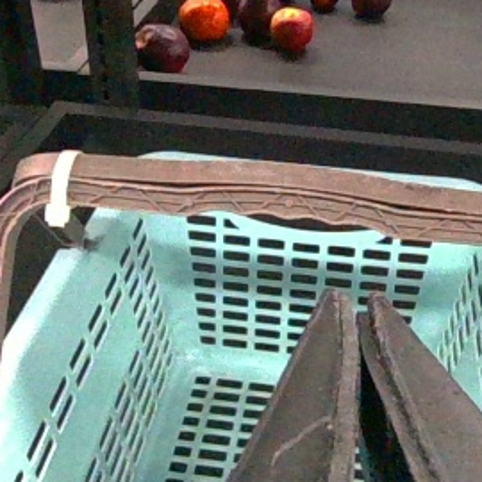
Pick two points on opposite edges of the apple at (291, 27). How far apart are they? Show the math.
True size: about 7.6 cm
Endpoints: (291, 8), (291, 52)
Size in the image = 52 - 8 = 44 px
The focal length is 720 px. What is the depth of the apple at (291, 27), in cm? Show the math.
Distance = focal length * true size / size in the image = 720 * 7.6 / 44 = 124.4 cm
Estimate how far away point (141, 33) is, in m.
1.076
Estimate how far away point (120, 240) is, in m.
0.494
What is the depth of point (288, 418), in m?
0.074
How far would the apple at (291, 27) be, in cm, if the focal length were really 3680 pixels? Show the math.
Distance = focal length * true size / size in the image = 3680 * 7.6 / 44 = 635.6 cm
